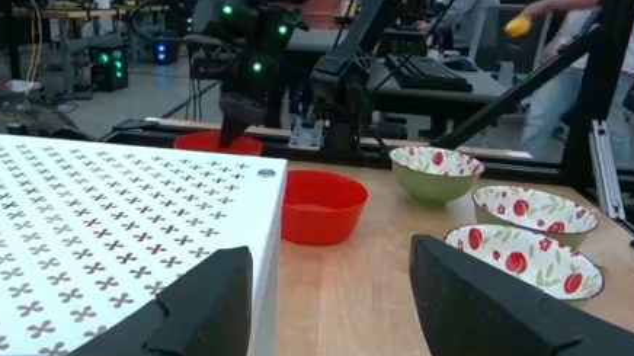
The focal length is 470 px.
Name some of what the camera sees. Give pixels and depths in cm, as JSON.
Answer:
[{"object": "white perforated board", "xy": [32, 253], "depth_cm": 16.2}]

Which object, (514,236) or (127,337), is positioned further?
(514,236)

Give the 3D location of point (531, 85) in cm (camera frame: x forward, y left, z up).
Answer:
(71.2, -31.4, 13.7)

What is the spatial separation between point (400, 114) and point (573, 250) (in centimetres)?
72.6

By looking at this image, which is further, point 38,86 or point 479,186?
point 38,86

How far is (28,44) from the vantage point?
13.070 ft

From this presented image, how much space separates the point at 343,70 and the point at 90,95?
4.250 m

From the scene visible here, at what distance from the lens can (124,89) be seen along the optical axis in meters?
4.702

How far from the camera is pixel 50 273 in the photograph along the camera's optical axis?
0.152 meters

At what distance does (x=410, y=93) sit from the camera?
1073 millimetres

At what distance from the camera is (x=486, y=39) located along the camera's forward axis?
3.353m

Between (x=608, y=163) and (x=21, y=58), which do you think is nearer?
(x=608, y=163)

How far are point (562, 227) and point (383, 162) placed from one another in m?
0.289

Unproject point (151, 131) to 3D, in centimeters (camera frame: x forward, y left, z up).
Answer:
(79.4, 28.6, 8.0)

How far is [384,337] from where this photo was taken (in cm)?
37.9

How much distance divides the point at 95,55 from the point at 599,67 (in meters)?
4.740

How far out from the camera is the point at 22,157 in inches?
9.45

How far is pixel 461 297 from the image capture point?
8.2 cm
